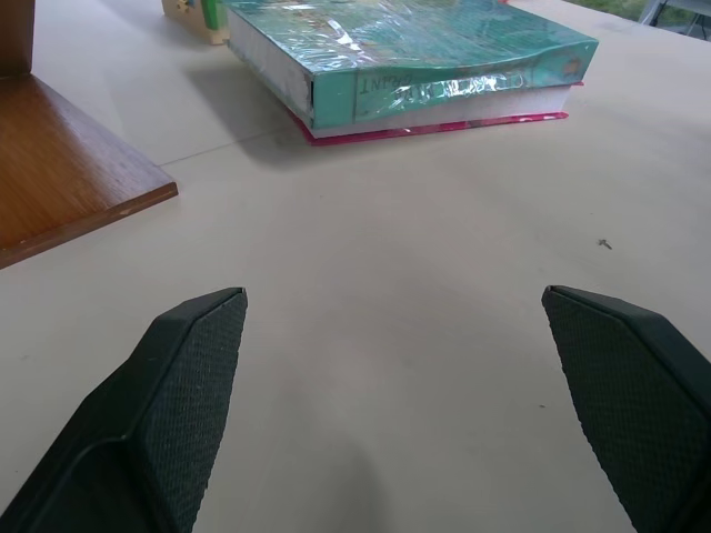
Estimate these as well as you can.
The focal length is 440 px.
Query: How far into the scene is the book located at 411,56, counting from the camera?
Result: 27.1 cm.
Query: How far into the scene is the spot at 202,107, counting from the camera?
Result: 29.6 cm.
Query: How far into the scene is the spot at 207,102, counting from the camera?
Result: 30.2 cm.
